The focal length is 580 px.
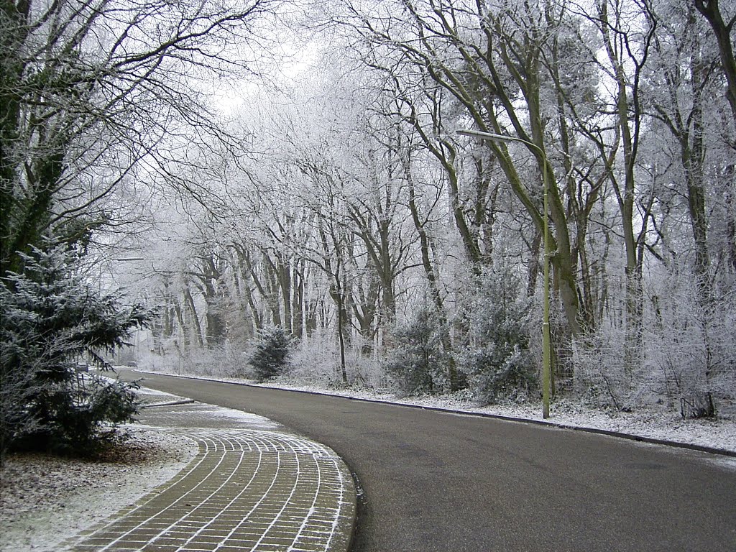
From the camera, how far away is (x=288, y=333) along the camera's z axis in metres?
32.2

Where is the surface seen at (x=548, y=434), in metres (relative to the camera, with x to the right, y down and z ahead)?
(3.49, 3.07, 11.22)

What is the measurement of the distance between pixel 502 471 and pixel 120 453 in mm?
4964

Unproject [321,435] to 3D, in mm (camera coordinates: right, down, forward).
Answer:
(-866, 2987, 10805)

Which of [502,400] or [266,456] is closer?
[266,456]

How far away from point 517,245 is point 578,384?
10838 mm

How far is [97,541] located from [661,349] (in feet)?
39.0

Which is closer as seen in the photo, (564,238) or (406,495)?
(406,495)

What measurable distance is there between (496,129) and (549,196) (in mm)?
2973

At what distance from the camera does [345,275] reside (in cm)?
3052

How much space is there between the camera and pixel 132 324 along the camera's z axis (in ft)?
24.2

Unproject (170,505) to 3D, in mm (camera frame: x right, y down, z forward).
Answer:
(-1740, 2025, 5102)

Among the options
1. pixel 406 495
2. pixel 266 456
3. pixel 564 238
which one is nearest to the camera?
pixel 406 495

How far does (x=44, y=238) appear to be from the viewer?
7137 millimetres

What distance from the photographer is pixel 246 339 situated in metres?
40.7

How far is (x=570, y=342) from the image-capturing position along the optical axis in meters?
16.9

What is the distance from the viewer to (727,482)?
679 cm

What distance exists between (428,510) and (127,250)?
47.4 ft

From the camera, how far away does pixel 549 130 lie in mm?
23516

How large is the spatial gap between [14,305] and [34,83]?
2.59m

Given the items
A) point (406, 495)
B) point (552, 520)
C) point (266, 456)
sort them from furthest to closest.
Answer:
1. point (266, 456)
2. point (406, 495)
3. point (552, 520)

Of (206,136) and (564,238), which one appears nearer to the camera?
(206,136)

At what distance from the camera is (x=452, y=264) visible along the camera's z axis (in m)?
30.5
